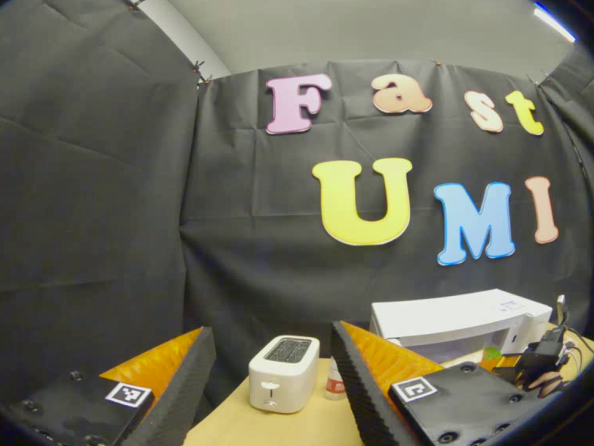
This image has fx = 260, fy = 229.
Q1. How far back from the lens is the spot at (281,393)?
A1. 43 centimeters.

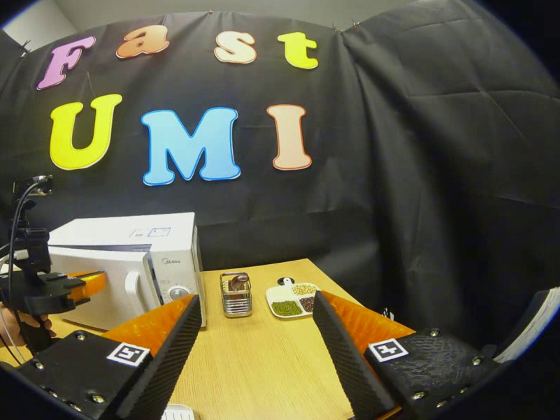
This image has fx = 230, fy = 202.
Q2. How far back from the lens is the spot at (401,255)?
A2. 74 centimeters.

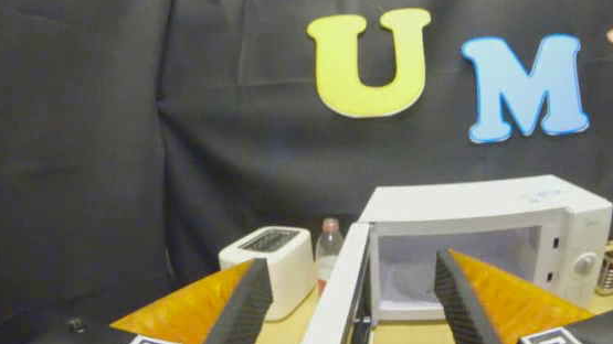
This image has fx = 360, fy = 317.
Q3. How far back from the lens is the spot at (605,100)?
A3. 73 centimeters.

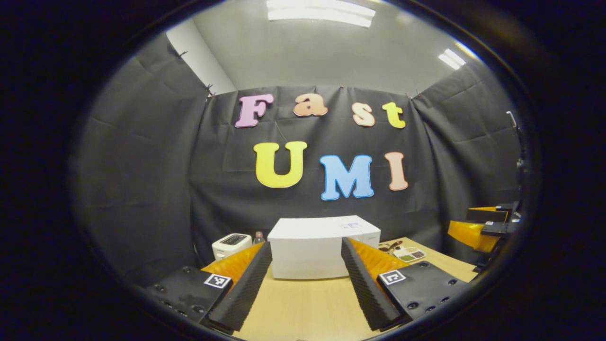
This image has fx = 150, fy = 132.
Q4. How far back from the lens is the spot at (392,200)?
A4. 93 centimeters.

